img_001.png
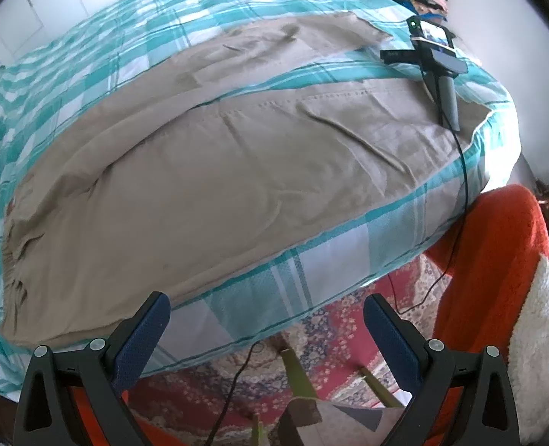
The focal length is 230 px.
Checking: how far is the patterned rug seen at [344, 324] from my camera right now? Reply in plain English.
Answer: Maybe 0.628m.
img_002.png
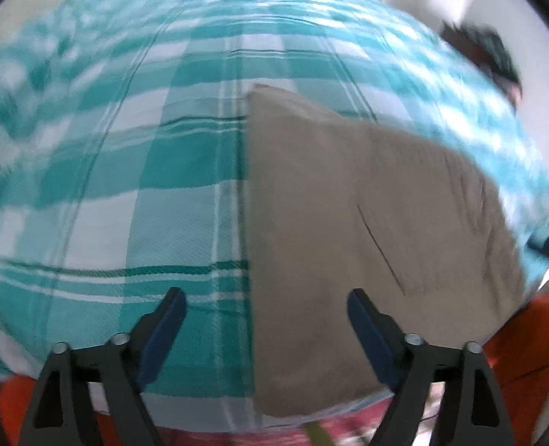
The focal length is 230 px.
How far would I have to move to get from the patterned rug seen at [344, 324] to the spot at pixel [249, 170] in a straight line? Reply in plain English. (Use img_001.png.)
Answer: roughly 0.578m
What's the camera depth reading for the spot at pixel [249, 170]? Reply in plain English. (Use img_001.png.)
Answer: Close to 0.239m.
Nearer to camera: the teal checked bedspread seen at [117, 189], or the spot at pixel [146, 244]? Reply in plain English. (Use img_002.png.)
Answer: The spot at pixel [146, 244], it seems.
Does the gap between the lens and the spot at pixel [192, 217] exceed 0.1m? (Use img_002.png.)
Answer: yes
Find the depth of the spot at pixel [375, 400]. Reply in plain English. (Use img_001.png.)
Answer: Approximately 0.554m.
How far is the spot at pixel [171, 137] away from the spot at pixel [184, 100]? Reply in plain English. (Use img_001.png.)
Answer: Best guess: 0.065m.
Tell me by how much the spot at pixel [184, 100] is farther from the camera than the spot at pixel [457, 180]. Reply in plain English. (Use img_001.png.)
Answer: I'd say 0.040m.
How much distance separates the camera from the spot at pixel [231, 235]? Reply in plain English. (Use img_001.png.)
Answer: Depth: 0.205m.
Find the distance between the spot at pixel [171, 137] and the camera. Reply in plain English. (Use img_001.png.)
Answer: The depth is 0.271m.
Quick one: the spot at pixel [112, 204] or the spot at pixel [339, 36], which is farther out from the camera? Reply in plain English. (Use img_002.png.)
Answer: The spot at pixel [339, 36] is the farther one.
